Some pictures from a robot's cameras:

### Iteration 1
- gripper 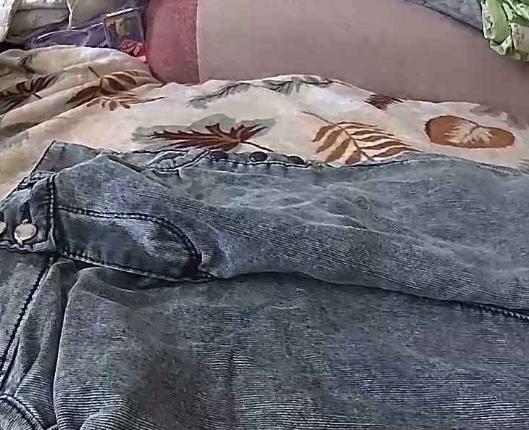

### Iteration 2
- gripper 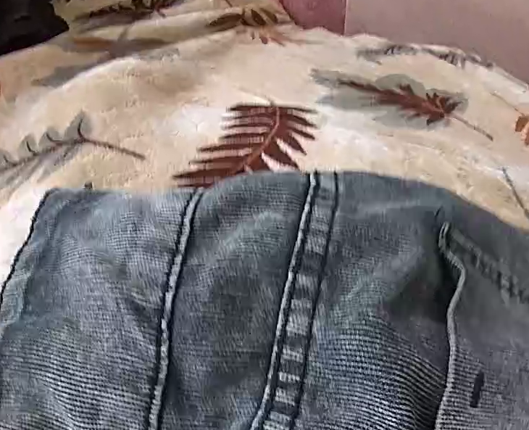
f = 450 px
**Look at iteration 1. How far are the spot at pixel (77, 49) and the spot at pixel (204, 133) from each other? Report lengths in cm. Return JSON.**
{"result_cm": 35.3}

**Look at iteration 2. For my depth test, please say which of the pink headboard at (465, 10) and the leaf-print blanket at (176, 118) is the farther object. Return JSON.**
{"result": "pink headboard"}


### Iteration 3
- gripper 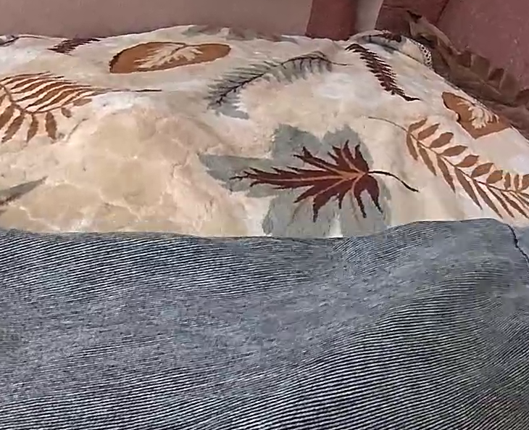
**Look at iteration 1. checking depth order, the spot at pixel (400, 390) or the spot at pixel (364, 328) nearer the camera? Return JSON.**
{"result": "spot at pixel (400, 390)"}


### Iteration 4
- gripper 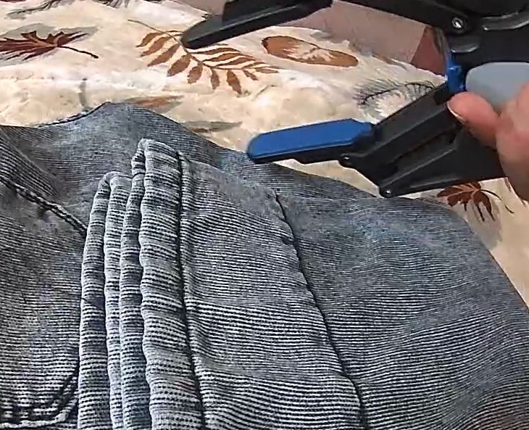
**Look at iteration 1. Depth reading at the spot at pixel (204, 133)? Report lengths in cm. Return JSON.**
{"result_cm": 46.2}

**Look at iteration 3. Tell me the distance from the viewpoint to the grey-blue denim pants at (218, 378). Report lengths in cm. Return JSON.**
{"result_cm": 13.9}

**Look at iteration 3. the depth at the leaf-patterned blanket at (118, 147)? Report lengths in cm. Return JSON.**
{"result_cm": 25.3}

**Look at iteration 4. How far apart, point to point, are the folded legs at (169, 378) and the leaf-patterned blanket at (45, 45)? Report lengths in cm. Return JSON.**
{"result_cm": 34.8}

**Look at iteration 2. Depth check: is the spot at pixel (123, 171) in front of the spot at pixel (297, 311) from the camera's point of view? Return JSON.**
{"result": false}

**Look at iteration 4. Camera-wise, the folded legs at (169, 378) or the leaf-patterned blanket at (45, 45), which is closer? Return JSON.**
{"result": "folded legs"}

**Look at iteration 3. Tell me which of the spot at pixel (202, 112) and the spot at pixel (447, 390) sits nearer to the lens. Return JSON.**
{"result": "spot at pixel (447, 390)"}

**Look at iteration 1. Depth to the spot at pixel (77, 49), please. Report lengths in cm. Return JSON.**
{"result_cm": 64.6}

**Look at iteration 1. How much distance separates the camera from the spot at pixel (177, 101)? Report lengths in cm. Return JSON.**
{"result_cm": 55.8}

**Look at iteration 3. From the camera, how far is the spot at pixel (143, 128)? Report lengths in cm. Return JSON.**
{"result_cm": 26.2}

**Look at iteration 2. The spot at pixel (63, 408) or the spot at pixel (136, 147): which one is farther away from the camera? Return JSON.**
{"result": "spot at pixel (136, 147)"}

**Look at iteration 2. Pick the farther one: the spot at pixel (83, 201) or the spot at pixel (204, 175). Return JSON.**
{"result": "spot at pixel (204, 175)"}

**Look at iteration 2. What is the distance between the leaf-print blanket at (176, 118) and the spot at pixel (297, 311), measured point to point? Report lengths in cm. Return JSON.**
{"result_cm": 19.8}

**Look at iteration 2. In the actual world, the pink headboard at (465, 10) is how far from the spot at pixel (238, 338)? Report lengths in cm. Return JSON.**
{"result_cm": 59.9}

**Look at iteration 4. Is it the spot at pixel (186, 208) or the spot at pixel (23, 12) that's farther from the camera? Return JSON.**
{"result": "spot at pixel (23, 12)"}

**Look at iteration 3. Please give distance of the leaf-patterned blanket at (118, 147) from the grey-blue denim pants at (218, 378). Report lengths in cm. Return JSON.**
{"result_cm": 16.4}

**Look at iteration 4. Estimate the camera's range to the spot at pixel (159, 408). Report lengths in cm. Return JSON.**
{"result_cm": 10.0}

